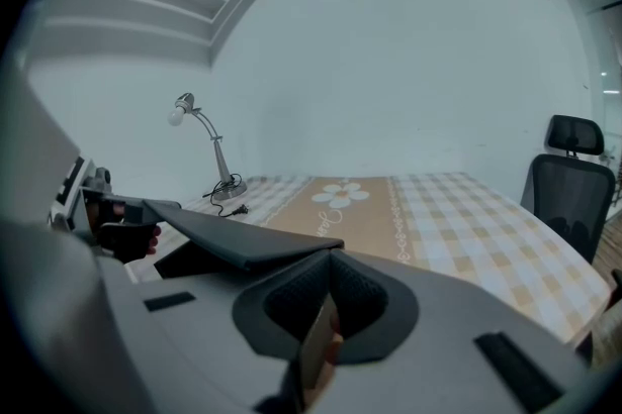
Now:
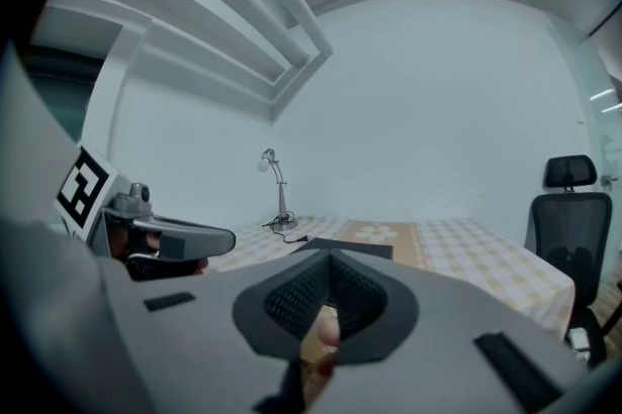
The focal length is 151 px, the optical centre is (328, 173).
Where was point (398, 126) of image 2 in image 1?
[370, 48]
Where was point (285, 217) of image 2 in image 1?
[230, 182]
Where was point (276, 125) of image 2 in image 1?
[215, 69]
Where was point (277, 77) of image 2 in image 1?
[216, 12]
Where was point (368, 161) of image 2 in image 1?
[329, 96]
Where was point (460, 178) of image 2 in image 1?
[453, 120]
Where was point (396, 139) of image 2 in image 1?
[368, 65]
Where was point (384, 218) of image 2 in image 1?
[354, 172]
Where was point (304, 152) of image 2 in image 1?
[249, 96]
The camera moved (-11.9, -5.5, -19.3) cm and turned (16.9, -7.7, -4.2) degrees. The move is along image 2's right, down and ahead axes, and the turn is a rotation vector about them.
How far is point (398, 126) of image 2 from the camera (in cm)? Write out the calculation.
In image 1: (370, 48)
Lens distortion: too large to triangulate
Estimated depth ≈ 74.7 cm
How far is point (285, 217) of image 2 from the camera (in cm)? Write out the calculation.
In image 1: (230, 182)
Lens distortion: too large to triangulate
Estimated depth ≈ 79.8 cm
